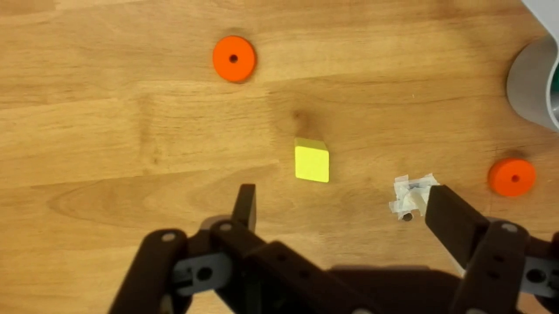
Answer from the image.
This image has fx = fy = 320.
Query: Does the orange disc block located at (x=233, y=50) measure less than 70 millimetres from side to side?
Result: yes
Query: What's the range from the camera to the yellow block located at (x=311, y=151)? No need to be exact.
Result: approximately 266 millimetres
